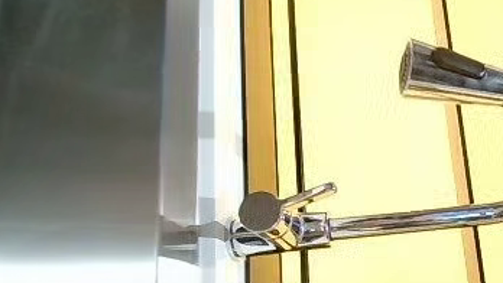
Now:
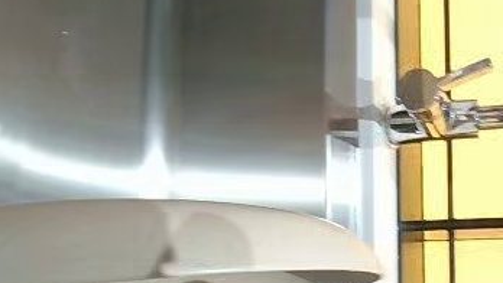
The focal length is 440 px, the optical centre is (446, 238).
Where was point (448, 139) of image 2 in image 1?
[300, 251]
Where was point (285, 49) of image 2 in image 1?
[112, 168]
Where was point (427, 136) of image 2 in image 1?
[276, 249]
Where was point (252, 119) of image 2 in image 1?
[66, 241]
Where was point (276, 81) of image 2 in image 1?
[99, 201]
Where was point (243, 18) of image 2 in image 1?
[63, 135]
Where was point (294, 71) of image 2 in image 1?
[121, 190]
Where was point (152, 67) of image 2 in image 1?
out of view
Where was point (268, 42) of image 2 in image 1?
[91, 160]
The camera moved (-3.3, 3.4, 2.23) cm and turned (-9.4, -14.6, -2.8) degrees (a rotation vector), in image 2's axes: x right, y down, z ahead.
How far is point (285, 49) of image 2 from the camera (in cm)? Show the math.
Same point in image 1: (112, 168)
Lens distortion: small
Without the rotation = (112, 168) rotated by (9.4, 14.6, 2.8) degrees = (259, 94)
Parallax in y = 94 - 49 = 45 px
Pixels from centre = 94 - 238 = -144 px
Depth = (focal length · move down - pixels from centre · move ahead) / parallax = (440 · 3.4 - (-144) · 2.23) / 45 = (1496 - (-321.12)) / 45 = 1817.12 / 45 = 40.4 cm
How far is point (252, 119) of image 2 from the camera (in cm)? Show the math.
Same point in image 1: (66, 241)
Lens distortion: small
Without the rotation = (66, 241) rotated by (9.4, 14.6, 2.8) degrees = (228, 160)
Parallax in y = 160 - 119 = 41 px
Pixels from centre = 160 - 238 = -78 px
Depth = (focal length · move down - pixels from centre · move ahead) / parallax = (440 · 3.4 - (-78) · 2.23) / 41 = (1496 - (-173.94)) / 41 = 1669.94 / 41 = 40.7 cm
